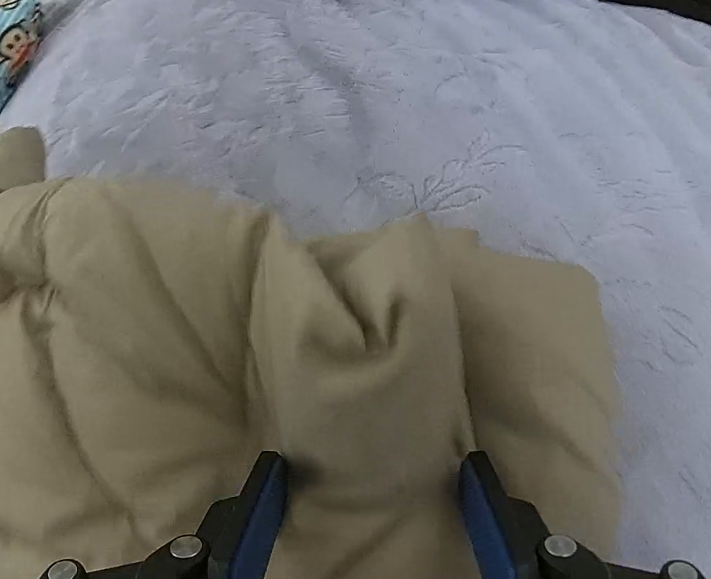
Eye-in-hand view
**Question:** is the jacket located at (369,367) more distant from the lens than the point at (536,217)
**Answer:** no

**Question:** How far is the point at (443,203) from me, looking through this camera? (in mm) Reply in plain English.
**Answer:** That's 180 millimeters.

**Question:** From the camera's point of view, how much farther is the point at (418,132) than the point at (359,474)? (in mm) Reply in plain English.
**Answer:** By about 87 millimeters.

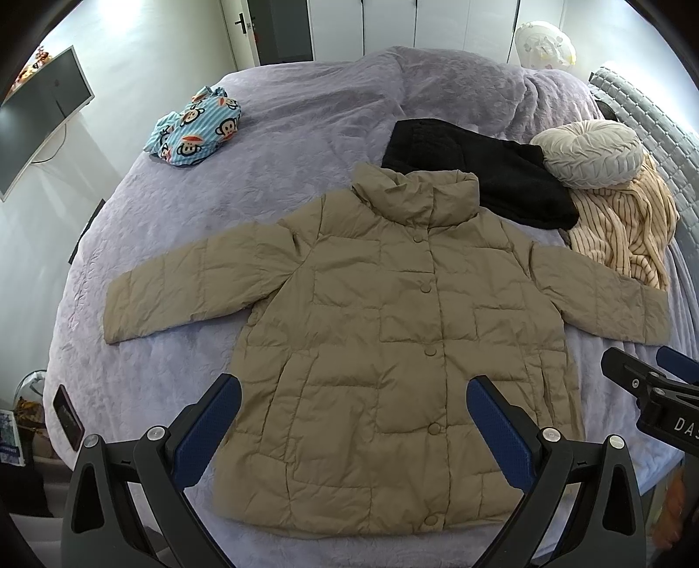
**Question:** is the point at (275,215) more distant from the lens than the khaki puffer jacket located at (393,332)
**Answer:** yes

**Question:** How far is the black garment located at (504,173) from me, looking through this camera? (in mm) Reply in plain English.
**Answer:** That's 505 millimeters.

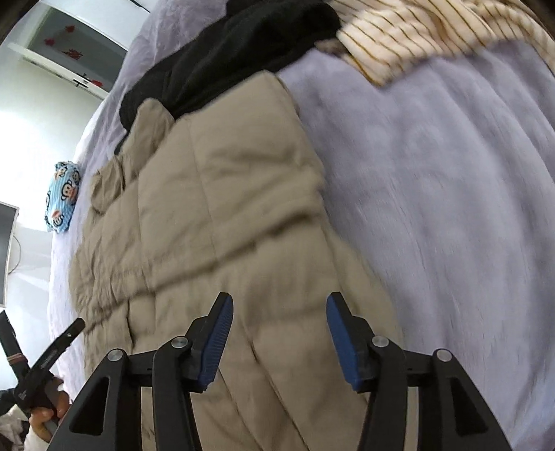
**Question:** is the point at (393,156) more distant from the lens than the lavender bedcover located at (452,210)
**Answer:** yes

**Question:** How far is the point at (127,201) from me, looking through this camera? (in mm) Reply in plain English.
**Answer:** That's 240 millimeters.

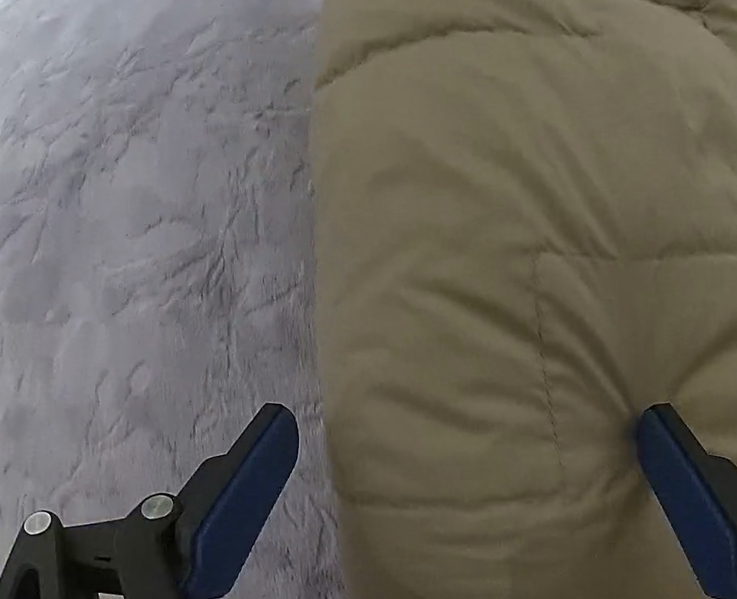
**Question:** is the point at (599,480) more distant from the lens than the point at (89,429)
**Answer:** no

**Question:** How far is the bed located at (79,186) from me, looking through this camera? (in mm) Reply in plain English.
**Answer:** That's 231 millimeters.

